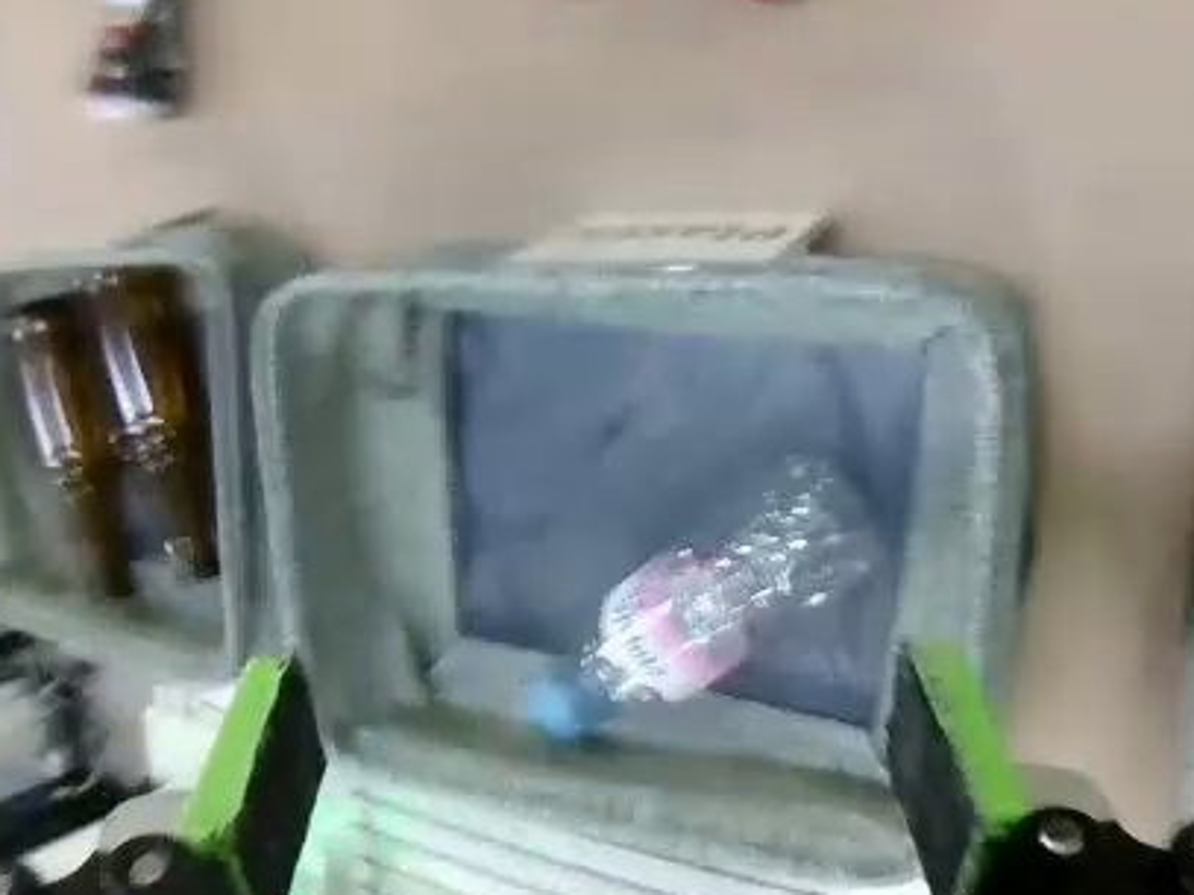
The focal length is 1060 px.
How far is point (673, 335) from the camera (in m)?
0.445
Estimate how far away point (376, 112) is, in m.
0.522
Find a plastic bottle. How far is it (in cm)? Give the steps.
Pixel: (696, 608)
Opposite edges: (659, 556), (738, 665)
Size in the image = √((738 - 659)² + (665 - 556)²) = 135 px
Actual size ≈ 5.7 cm
Depth = focal length · actual size / size in the image = 1060 · 5.7 / 135 = 44.8 cm
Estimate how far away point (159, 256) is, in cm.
50.3
